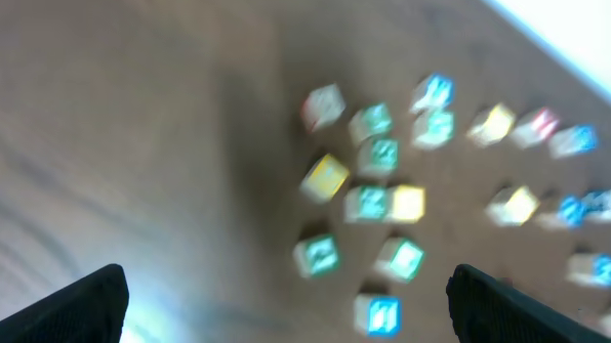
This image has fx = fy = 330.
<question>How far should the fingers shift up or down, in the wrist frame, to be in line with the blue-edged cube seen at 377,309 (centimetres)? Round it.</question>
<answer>19 centimetres down in the wrist view.</answer>
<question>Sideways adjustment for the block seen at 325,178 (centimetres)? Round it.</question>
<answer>It's 4 centimetres to the right.</answer>
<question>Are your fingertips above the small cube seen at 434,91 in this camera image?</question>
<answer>No.</answer>
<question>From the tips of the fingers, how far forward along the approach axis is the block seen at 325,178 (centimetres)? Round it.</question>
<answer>22 centimetres.</answer>
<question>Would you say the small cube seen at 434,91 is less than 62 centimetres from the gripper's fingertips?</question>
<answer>yes</answer>
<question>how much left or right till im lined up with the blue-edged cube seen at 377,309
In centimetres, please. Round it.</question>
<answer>About 9 centimetres to the right.</answer>
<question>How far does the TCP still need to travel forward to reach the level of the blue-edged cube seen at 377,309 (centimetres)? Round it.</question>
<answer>Approx. 15 centimetres.</answer>
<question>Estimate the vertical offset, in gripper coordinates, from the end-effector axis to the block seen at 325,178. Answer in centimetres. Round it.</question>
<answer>It's 8 centimetres down in the gripper's frame.</answer>
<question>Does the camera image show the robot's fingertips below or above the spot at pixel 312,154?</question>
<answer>In the camera image, the robot's fingertips are below the spot at pixel 312,154.</answer>
